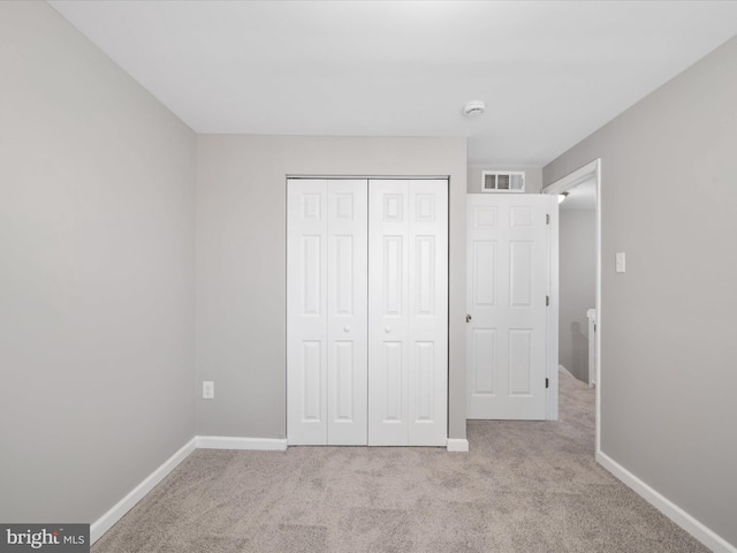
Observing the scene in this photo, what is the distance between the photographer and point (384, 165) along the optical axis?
2.66 metres

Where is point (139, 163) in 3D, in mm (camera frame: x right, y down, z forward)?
(-1357, -673, 2027)

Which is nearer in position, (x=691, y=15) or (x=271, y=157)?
(x=691, y=15)

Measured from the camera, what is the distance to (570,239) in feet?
16.7

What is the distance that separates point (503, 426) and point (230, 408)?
7.77 feet

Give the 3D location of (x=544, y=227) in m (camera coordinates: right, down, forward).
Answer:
(1.65, -0.46, 3.21)

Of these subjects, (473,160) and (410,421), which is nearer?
(410,421)

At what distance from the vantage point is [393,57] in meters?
1.73

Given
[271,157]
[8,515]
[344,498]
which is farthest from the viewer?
[271,157]

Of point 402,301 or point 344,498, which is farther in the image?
point 402,301

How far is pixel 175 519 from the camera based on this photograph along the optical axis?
6.10 ft

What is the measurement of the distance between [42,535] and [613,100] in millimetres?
3691

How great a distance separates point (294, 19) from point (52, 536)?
7.99 ft

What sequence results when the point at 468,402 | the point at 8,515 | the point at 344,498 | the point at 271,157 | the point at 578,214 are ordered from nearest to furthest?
the point at 8,515 < the point at 344,498 < the point at 271,157 < the point at 468,402 < the point at 578,214

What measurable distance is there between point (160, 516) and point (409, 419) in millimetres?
1694

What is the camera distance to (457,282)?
8.74ft

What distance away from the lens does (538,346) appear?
3207mm

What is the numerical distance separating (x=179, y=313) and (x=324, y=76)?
6.07 feet

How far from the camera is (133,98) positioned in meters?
1.95

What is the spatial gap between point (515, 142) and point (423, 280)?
1387mm

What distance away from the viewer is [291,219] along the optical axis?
2697 mm

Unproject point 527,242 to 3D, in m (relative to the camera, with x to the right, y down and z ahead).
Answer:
(1.50, -0.32, 3.21)

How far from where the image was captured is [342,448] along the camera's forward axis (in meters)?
2.66
